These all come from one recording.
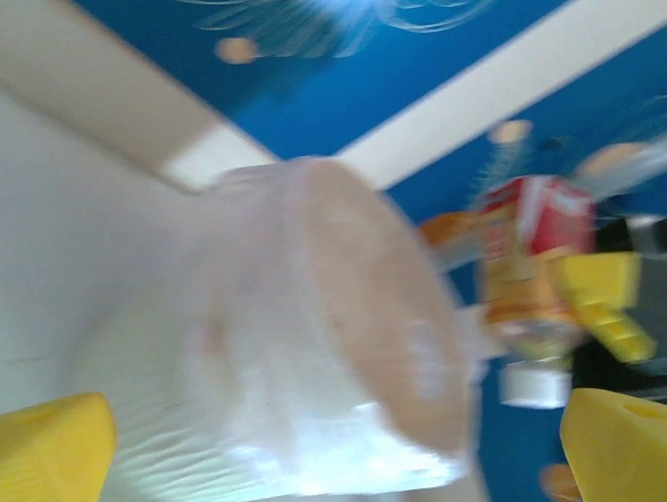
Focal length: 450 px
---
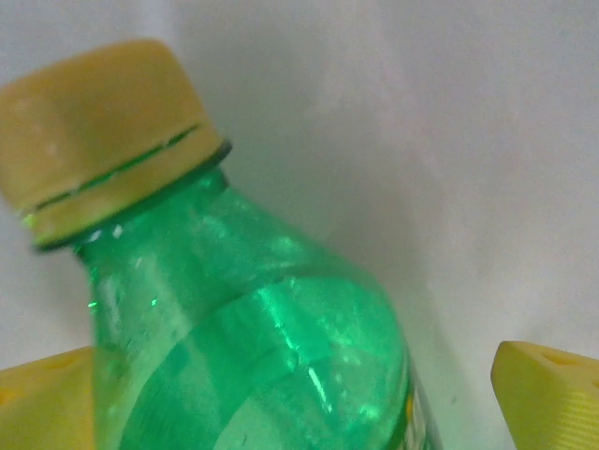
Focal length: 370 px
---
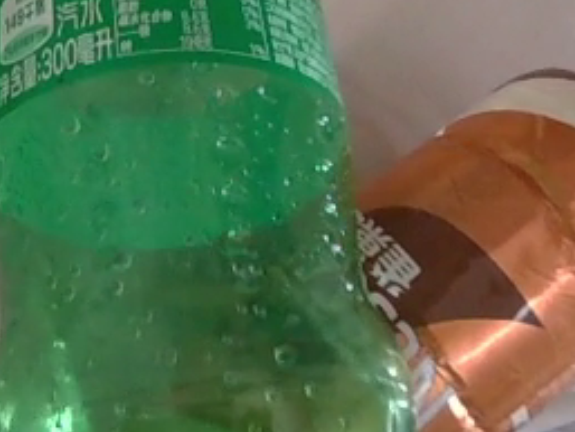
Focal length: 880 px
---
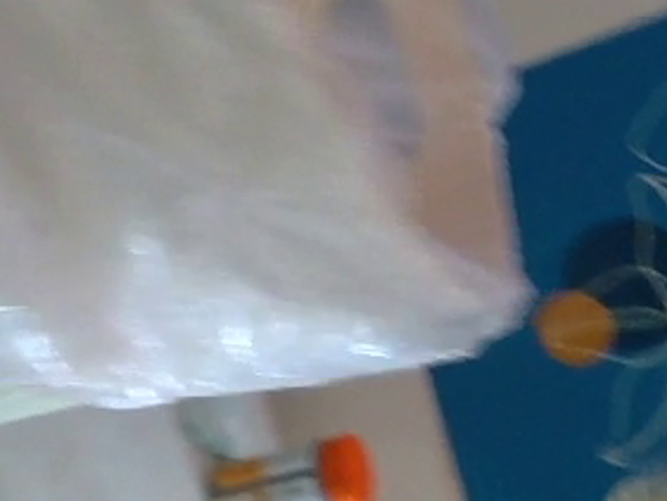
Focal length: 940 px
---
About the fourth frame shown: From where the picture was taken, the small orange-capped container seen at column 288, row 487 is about 64 cm away.
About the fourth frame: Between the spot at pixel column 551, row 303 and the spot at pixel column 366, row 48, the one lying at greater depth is the spot at pixel column 551, row 303.
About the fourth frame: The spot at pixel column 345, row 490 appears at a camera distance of 63 cm.
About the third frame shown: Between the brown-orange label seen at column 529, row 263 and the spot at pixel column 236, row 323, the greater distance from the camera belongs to the brown-orange label seen at column 529, row 263.
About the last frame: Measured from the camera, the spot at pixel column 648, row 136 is 77 cm away.
